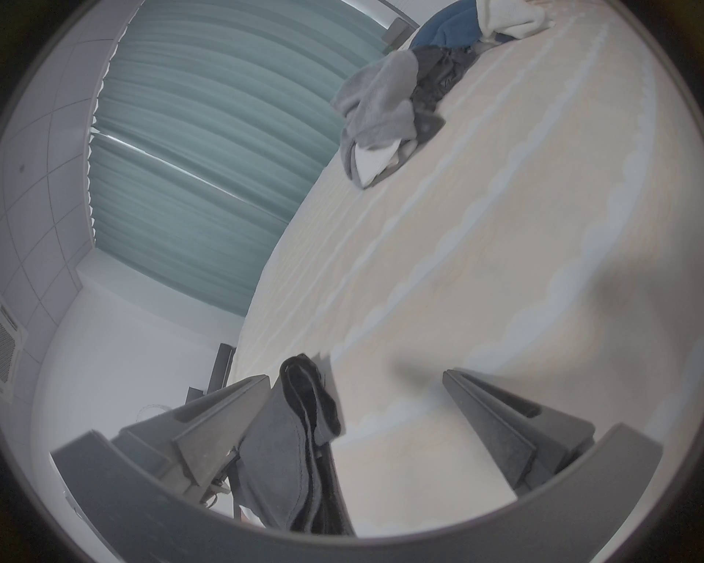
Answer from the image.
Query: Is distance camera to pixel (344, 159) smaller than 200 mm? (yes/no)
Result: No.
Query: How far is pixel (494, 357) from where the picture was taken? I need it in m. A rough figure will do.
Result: 0.07 m.
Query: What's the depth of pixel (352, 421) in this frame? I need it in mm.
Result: 127 mm.
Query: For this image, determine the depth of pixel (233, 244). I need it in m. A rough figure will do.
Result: 1.68 m.
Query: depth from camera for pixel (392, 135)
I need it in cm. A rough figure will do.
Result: 19 cm.
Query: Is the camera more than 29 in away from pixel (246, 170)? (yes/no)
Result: Yes.
